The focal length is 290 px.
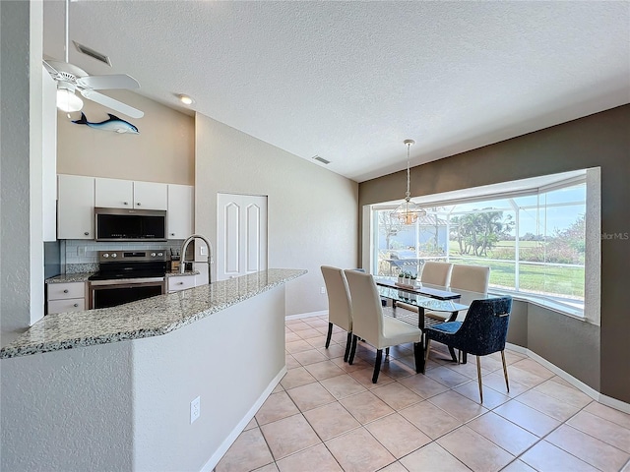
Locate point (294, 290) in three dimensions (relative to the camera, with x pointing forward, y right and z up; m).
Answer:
(4.83, -0.34, -0.92)

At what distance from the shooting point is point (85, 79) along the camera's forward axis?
6.57 ft

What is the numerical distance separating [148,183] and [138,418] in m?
3.56

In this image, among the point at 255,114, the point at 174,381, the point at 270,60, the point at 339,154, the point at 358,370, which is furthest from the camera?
the point at 339,154

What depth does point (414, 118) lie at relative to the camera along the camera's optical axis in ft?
9.73

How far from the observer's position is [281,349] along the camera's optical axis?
9.21ft

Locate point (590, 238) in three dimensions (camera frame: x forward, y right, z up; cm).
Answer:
(249, 240, -2)

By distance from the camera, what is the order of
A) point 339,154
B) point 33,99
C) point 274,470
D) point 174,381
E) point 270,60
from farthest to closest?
1. point 339,154
2. point 270,60
3. point 274,470
4. point 174,381
5. point 33,99

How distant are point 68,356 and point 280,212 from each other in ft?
12.4

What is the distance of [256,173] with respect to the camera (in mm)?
4527

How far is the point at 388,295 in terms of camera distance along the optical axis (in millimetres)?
3367

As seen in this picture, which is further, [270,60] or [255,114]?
[255,114]

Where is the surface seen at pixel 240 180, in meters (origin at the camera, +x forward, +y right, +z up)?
(4.41, -1.15, 0.86)

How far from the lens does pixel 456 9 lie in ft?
5.46

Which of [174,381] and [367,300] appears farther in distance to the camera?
[367,300]

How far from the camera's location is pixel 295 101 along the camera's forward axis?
3115mm

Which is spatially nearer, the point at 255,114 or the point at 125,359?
the point at 125,359

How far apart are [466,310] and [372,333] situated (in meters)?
1.16

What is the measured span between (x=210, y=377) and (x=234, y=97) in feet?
9.91

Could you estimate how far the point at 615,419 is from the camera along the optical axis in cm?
216

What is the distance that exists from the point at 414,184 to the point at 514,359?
8.51 feet

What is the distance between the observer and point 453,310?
2973mm

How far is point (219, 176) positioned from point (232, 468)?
3.57m
